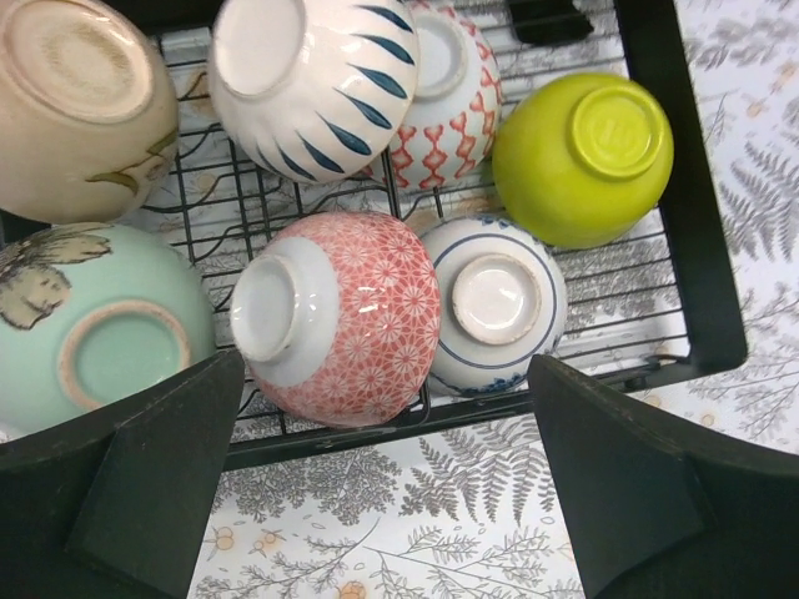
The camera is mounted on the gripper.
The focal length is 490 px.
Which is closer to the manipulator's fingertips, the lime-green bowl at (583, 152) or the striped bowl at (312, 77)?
The closer one is the striped bowl.
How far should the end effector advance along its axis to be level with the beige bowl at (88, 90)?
12.6 cm more.
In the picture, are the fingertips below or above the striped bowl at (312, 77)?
The fingertips appear below the striped bowl at (312, 77) in the picture.
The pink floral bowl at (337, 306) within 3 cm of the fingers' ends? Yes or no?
no
